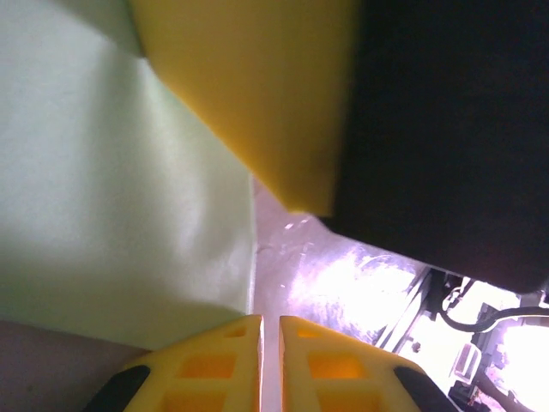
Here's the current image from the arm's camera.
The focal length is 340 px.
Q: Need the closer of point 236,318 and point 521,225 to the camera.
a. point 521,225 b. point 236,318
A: a
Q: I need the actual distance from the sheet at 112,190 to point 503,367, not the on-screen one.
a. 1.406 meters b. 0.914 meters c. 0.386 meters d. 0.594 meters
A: b
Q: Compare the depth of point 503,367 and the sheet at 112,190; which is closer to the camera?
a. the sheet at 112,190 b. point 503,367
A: a
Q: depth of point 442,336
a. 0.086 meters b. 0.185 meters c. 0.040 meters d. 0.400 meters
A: d
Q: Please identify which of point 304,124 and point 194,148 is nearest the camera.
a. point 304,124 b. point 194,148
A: a
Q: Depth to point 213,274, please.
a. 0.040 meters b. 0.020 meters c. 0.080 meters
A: c
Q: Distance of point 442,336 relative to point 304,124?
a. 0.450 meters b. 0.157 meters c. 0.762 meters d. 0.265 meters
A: a
